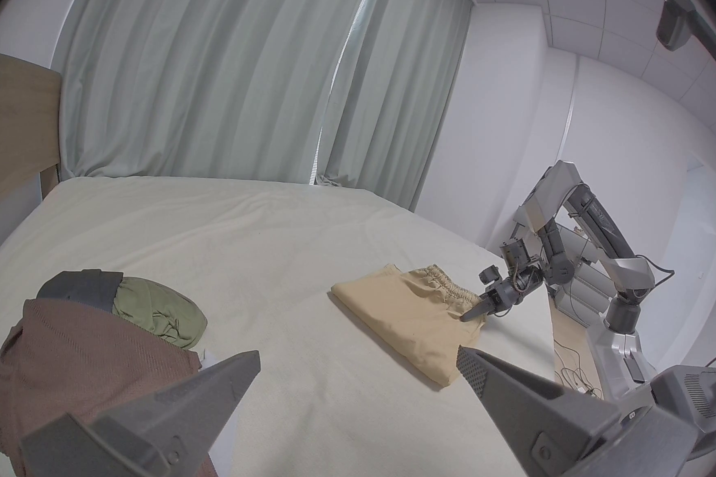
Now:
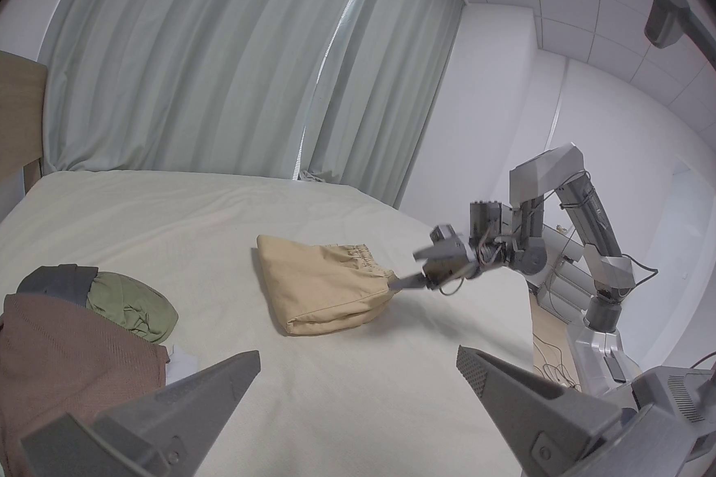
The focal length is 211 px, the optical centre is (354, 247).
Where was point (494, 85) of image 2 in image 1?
[506, 86]
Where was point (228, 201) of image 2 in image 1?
[249, 207]
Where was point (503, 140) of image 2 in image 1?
[518, 141]
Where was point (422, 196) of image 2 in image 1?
[438, 199]
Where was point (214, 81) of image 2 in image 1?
[230, 89]
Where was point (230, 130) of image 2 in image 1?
[247, 137]
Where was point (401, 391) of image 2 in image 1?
[430, 394]
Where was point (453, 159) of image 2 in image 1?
[468, 161]
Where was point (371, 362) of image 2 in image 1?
[400, 366]
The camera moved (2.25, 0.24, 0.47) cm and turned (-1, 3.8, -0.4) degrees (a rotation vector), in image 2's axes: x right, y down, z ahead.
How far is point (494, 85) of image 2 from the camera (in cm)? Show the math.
In image 1: (506, 86)
Lens distortion: too large to triangulate
Estimated depth ≈ 157.0 cm
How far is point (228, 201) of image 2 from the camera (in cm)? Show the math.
In image 1: (249, 207)
Lens distortion: too large to triangulate
Estimated depth ≈ 65.5 cm
